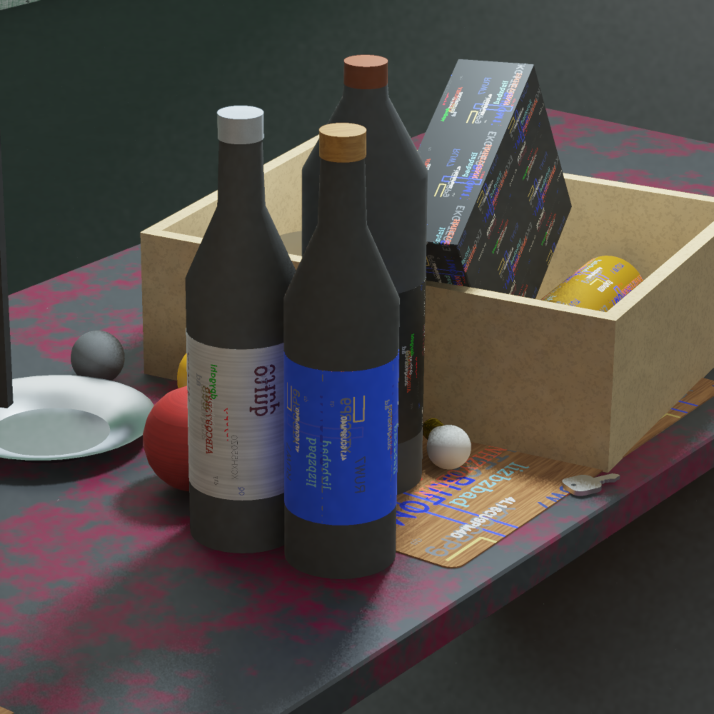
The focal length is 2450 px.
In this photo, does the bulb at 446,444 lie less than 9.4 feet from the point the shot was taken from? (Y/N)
Y.
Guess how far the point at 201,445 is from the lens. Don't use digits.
Five feet.
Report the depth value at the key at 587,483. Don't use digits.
Six feet.
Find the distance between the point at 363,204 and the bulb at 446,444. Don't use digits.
One foot.
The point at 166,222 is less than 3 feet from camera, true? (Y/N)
N.
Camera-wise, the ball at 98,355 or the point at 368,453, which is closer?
The point at 368,453.
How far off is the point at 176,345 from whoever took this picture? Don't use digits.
Six feet.
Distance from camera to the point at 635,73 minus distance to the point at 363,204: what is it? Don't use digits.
Thirteen feet.
